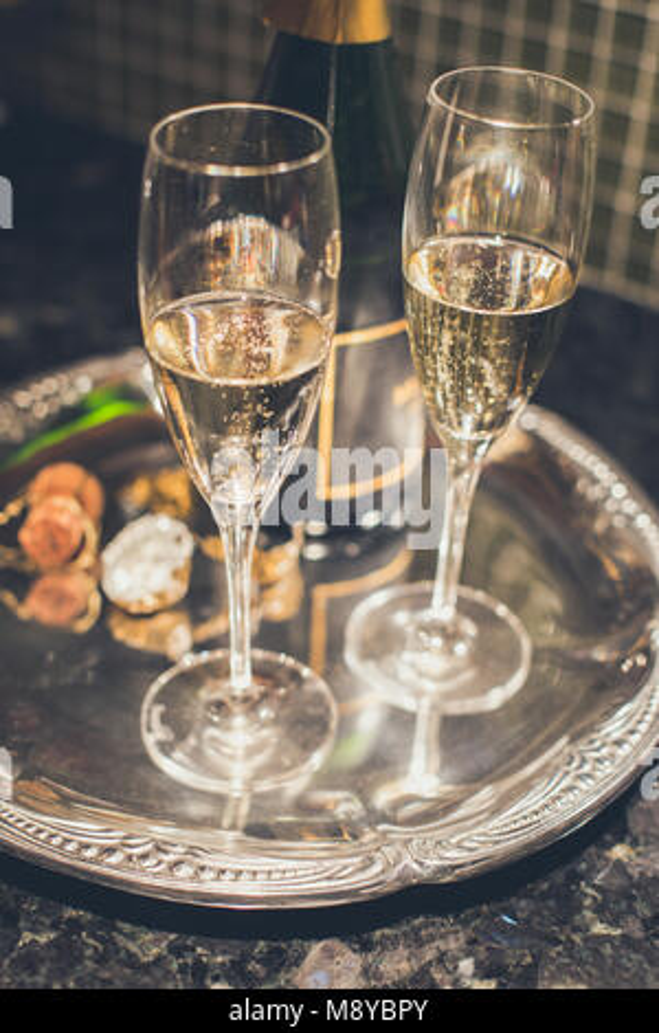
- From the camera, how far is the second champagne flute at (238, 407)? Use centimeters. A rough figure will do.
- 56 cm
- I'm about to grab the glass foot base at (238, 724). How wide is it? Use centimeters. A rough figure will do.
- 7 cm
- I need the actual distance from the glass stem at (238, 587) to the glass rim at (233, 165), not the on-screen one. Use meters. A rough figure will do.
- 0.15 m
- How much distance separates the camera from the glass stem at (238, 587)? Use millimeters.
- 634 mm
